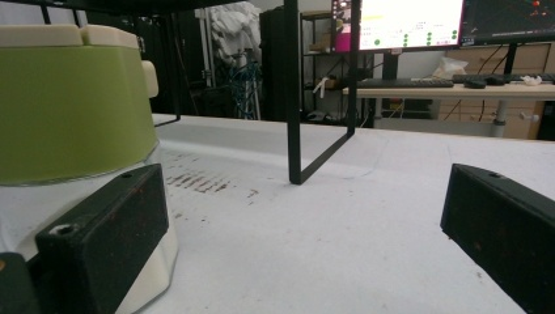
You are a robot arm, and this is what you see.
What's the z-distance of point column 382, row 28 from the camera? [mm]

Estimated at 1413 millimetres.

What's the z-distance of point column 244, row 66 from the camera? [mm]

Estimated at 2502 millimetres.

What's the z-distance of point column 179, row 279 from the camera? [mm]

Estimated at 156 millimetres.

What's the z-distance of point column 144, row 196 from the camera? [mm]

Estimated at 81 millimetres.

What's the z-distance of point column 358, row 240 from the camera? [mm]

Estimated at 182 millimetres.

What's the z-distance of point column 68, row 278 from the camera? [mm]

Estimated at 53 millimetres.

